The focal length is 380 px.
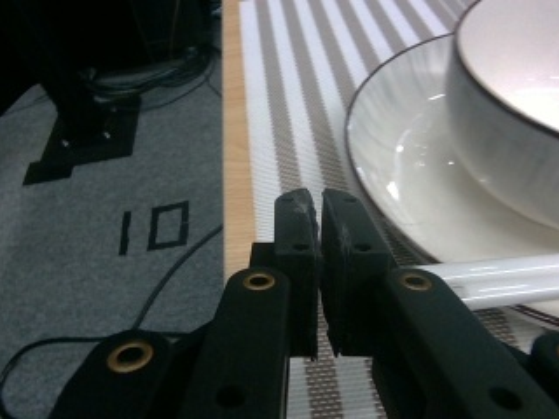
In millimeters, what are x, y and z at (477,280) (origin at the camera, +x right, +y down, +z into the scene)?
(63, 23, 120)

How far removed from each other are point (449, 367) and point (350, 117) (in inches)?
5.58

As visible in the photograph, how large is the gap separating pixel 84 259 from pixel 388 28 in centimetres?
94.6

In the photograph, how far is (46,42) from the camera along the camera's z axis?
1010 mm

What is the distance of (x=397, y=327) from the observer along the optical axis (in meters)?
0.065

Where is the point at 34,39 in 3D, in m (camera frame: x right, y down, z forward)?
(-0.638, -0.443, 0.979)

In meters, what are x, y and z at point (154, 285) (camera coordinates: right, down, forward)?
(-0.300, 0.183, 0.911)

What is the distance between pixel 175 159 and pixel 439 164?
1066mm

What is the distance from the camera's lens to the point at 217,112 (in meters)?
1.286

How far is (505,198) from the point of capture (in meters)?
0.134

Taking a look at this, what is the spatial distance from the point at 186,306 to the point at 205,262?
0.117 m

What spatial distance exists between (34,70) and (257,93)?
3.562ft

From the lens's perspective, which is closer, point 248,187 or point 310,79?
point 248,187

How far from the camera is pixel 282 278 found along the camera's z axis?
0.073 metres

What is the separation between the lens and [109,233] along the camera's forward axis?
3.342 feet

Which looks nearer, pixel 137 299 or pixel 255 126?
pixel 255 126

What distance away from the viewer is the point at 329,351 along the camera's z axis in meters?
0.144

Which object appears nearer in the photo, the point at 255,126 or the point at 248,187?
the point at 248,187

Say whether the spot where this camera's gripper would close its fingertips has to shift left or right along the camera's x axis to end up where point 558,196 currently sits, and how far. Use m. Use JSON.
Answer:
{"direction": "right", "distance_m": 0.074}

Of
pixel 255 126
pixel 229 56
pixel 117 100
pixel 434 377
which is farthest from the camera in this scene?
pixel 117 100

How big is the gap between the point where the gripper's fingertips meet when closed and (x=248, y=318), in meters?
0.054

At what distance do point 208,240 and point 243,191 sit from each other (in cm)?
80.0

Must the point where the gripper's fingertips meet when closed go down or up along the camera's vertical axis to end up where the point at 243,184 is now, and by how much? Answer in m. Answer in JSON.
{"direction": "up", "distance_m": 0.021}

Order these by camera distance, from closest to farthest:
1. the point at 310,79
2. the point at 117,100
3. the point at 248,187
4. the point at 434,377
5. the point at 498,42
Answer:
1. the point at 434,377
2. the point at 498,42
3. the point at 248,187
4. the point at 310,79
5. the point at 117,100

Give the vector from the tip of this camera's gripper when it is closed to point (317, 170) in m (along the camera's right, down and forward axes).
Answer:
(0.010, -0.029, 0.090)

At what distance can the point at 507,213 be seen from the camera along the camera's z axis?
16.6cm

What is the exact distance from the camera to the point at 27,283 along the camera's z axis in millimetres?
952
